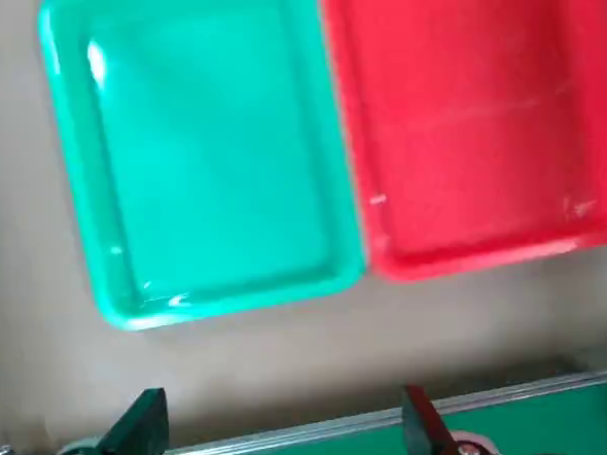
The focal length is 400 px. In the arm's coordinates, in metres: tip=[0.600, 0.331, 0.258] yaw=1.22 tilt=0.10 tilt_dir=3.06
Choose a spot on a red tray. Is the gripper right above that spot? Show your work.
Red tray: pixel (486, 115)
Where the gripper would land: (309, 297)
Error right in the image: about 0.178 m
Error up in the image: about 0.182 m
Image right, in the arm's axes = (cos(yaw), sin(yaw)) = (cos(1.22), sin(1.22)) = (0.344, 0.939)
Image up, in the arm's axes = (-sin(yaw), cos(yaw)) = (-0.939, 0.344)
Move = error right * image right + error up * image up = 0.178 * (0.344, 0.939) + 0.182 * (-0.939, 0.344) = (-0.110, 0.230) m
Goal = tip + move = (0.600, 0.331) + (-0.110, 0.230) = (0.490, 0.561) m
Distance to move = sqrt((-0.110)^2 + 0.230^2) = 0.255 m
Lined up (within 0.02 m)? 0.255 >= 0.02, so no
